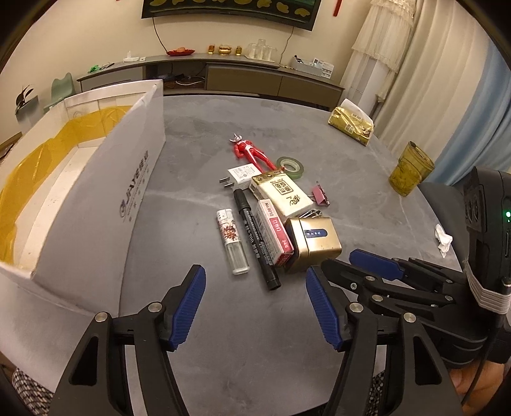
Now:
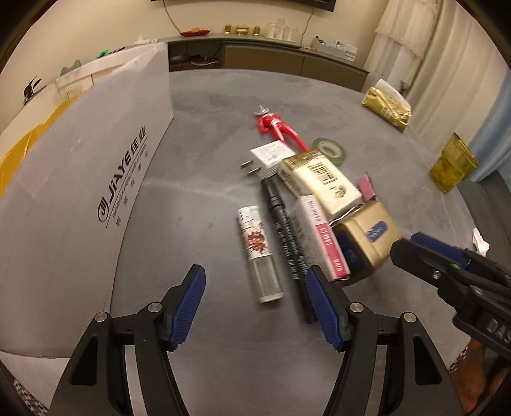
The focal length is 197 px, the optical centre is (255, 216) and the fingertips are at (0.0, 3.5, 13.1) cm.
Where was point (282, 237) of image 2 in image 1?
[248, 230]
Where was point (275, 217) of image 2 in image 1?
[243, 216]
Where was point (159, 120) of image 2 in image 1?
[156, 145]
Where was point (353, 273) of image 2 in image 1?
[295, 250]
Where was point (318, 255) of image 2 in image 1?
[272, 238]
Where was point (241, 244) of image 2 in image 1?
[219, 235]
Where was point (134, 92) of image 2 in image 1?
[143, 124]
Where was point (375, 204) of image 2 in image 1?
[320, 214]
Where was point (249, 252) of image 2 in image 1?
[225, 239]
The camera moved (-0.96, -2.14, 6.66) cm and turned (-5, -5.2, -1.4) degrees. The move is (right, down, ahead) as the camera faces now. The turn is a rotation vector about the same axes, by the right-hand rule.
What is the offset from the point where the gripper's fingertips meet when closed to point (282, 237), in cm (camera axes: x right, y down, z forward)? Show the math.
Same point in image 1: (248, 230)
Lens distortion: small
With the camera's turn undone = (248, 230) rotated by (5, 5.2, 1.4) degrees = (266, 213)
Parallax in y = 213 - 237 = -24 px
Pixels from centre = 213 - 216 = -3 px
Depth = (focal length * move down - pixels from centre * move ahead) / parallax = (197 * (-2.14) - (-3) * 6.66) / (-24) = (-421.58 - (-19.98)) / (-24) = -401.6 / (-24) = 16.7 cm
Right of the camera = (x - centre x) * depth / focal length = (282 - 255) * 16.7 / 197 = 2.3 cm
Down from the camera = (y - centre y) * depth / focal length = (237 - 216) * 16.7 / 197 = 1.8 cm
From the fingertips = (right, down, depth) - fingertips = (2.3, 1.8, 16.7) - (0.0, 3.5, 13.1) = (2.3, -1.7, 3.6) cm
If I closed now, would that point be between the fingertips? no
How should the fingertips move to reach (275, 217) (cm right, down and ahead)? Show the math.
Same point in image 1: (243, 216)
Lens distortion: small
With the camera's turn undone = (243, 216) rotated by (5, 5.2, 1.4) degrees = (261, 199)
Parallax in y = 199 - 217 = -18 px
Pixels from centre = 199 - 216 = -17 px
Depth = (focal length * move down - pixels from centre * move ahead) / parallax = (197 * (-2.14) - (-17) * 6.66) / (-18) = (-421.58 - (-113.22)) / (-18) = -308.36 / (-18) = 17.1 cm
Right of the camera = (x - centre x) * depth / focal length = (275 - 255) * 17.1 / 197 = 1.7 cm
Down from the camera = (y - centre y) * depth / focal length = (217 - 216) * 17.1 / 197 = 0.1 cm
From the fingertips = (right, down, depth) - fingertips = (1.7, 0.1, 17.1) - (0.0, 3.5, 13.1) = (1.7, -3.4, 4.0) cm
If I closed now, would that point be between the fingertips? no
